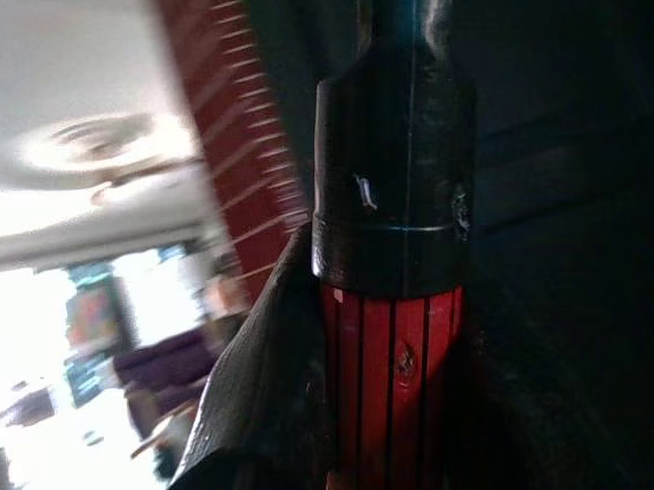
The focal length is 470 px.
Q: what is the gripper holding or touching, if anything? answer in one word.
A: rod
Q: depth of the red handle located at <390, 403>
Answer in cm.
A: 6.6cm
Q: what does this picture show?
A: a close-up of a worn red and black striped rod with a black collar by a dark gripper finger, with a bright, blurry room in the background.
Q: Please compute the straight-line distance between the spot at <412, 367> and the spot at <328, 330>. Answer in cm.
A: 1.3cm
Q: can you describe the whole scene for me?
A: a red and black striped rod with a glossy black collar stands upright close to the camera, next to a dark gripper finger. the right side is very dark, and a red strip with pale lines runs diagonally behind it. on the left there's a blurry, bright room with a white ceiling, windows and what looks like purple seating.
